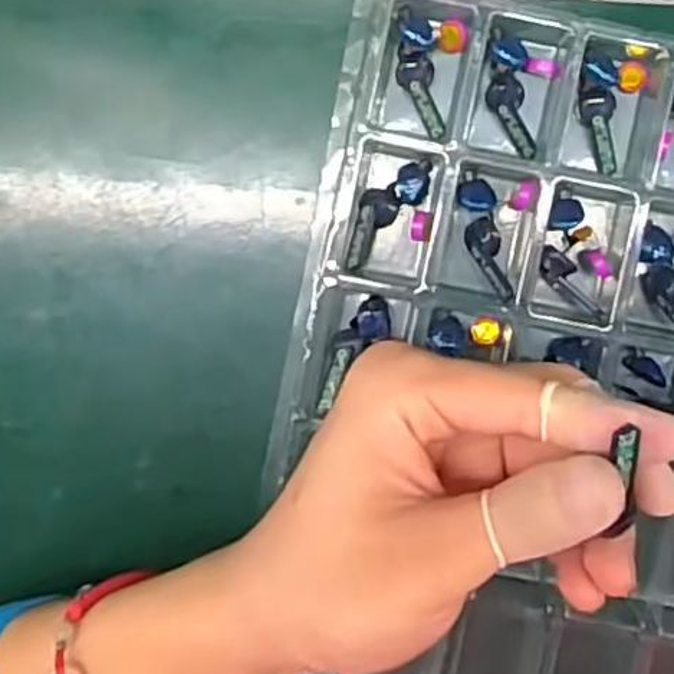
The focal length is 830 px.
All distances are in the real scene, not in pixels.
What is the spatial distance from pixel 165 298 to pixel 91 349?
0.036 meters

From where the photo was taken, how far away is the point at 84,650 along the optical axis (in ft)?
0.896

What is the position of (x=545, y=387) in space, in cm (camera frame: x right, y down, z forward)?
(5.8, 1.4, 22.6)

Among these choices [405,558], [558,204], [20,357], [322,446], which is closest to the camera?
[405,558]

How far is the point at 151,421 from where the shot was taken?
352mm

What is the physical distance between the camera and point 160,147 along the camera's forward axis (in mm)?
340

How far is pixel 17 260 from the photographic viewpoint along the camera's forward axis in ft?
1.143

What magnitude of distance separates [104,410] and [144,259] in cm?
6.3

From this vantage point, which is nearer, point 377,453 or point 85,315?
point 377,453

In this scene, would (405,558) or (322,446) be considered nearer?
(405,558)

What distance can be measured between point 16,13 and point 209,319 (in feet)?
0.467

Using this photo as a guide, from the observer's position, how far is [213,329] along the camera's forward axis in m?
0.346

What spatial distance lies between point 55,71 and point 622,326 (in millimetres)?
249

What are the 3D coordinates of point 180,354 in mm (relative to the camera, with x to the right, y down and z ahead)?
(-62, 6, 349)

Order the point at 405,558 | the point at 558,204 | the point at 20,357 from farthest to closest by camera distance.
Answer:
1. the point at 20,357
2. the point at 558,204
3. the point at 405,558

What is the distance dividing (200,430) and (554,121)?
0.187 m

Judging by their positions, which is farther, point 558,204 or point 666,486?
point 558,204

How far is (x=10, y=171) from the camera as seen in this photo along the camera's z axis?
1.134 feet

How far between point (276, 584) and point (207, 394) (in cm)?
12.2

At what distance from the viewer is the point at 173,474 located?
351mm

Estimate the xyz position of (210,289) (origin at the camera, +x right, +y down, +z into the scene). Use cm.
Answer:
(-5.0, -2.0, 34.5)

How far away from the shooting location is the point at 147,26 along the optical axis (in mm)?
334

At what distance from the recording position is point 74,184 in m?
0.344
